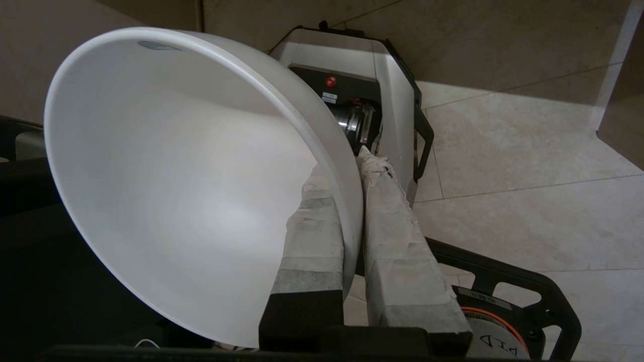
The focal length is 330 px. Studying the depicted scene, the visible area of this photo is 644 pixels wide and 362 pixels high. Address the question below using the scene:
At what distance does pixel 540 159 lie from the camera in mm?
983

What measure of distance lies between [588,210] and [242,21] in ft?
4.23

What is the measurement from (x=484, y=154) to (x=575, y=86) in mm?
292

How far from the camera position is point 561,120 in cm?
92.5

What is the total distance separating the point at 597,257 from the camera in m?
1.04

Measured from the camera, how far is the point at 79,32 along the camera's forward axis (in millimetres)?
800

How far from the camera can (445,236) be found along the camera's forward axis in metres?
1.19

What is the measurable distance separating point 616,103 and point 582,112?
9.7 centimetres

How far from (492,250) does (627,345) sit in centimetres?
57.6

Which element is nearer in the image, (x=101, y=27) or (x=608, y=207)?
(x=101, y=27)

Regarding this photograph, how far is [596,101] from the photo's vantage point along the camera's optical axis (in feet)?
2.88

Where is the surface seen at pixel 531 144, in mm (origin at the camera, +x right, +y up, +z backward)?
(628, 115, -975)

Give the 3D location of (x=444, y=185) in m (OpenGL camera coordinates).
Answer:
(0.415, -0.013, -1.118)

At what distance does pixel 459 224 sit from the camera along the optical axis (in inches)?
45.62

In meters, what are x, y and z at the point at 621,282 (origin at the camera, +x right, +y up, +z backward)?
(0.975, -0.331, -1.054)

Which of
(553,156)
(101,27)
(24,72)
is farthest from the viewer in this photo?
(553,156)

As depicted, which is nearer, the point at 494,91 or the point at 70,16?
the point at 70,16

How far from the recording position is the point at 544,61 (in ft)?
2.89

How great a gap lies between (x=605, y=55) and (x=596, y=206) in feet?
1.47

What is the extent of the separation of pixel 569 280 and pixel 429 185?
57.7 centimetres

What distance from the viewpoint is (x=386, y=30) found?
3.231 feet

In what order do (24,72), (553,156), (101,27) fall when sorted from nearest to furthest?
(24,72), (101,27), (553,156)

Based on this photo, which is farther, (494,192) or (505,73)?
(494,192)
